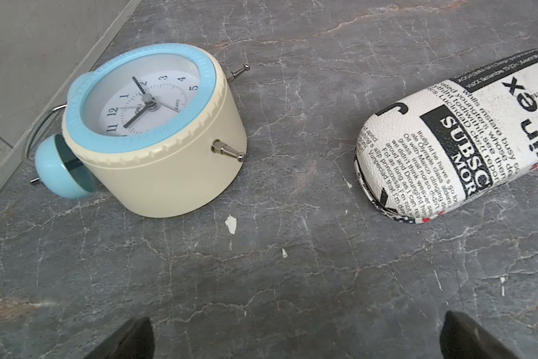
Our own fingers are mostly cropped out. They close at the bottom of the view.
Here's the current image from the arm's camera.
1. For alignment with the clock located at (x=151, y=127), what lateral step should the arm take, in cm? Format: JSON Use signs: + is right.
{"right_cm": -7}
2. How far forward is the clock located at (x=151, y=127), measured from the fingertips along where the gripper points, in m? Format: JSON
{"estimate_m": 0.08}
